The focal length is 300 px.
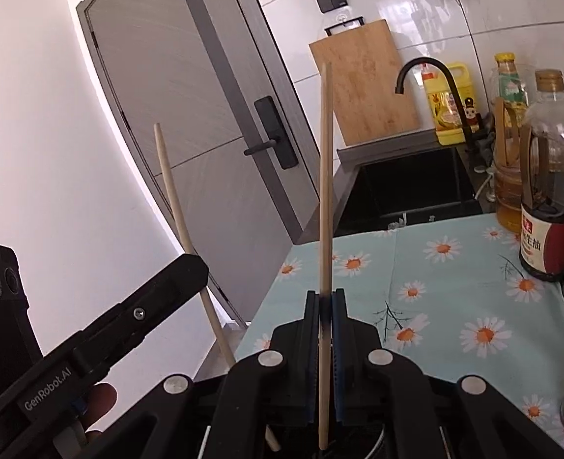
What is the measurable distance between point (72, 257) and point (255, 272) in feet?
3.013

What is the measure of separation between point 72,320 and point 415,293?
4.425 feet

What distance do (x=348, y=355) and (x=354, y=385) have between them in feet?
0.034

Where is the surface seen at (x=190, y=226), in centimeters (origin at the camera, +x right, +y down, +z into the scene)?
(-47.1, -1.7, 150.8)

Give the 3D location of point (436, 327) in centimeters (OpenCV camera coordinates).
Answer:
(18.3, 12.0, 31.7)

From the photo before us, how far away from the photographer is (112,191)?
4.334ft

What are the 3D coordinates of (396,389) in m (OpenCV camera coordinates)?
(0.027, 0.040, 0.063)

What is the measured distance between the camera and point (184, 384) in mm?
68

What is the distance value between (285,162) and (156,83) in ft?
2.233

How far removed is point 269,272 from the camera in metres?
1.487

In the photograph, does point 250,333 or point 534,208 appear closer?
point 534,208

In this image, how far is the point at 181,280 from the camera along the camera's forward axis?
5.23 inches

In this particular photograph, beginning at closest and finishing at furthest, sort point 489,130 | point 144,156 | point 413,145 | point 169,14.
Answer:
point 489,130
point 413,145
point 169,14
point 144,156

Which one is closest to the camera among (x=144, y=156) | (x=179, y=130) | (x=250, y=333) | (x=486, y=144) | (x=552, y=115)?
(x=552, y=115)

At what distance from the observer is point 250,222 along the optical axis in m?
1.351

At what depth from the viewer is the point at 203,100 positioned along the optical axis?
1094mm

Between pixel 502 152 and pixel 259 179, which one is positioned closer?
pixel 502 152

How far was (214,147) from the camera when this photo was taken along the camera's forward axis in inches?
47.17

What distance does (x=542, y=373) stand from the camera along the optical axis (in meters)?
0.190

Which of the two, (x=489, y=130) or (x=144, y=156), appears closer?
(x=489, y=130)

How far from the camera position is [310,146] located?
1.037m

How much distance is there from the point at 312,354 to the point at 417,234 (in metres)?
0.463

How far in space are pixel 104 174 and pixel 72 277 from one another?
513mm
